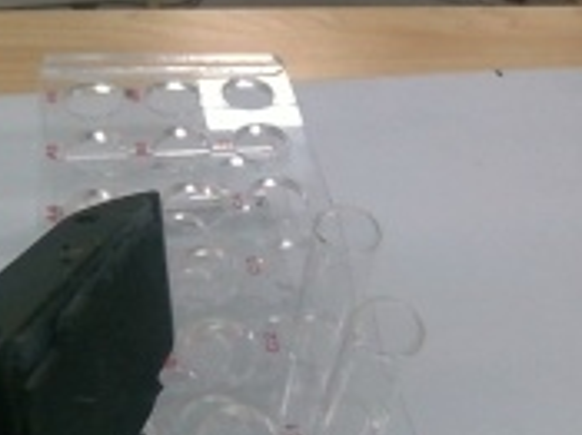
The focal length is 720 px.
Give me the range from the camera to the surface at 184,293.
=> About 18.5 centimetres
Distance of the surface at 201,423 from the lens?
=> About 16.0 centimetres
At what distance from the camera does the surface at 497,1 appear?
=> About 188.0 centimetres
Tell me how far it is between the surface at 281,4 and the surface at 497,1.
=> About 59.8 centimetres
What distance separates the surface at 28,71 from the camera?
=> About 38.4 centimetres
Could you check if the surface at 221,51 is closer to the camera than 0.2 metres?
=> Nope
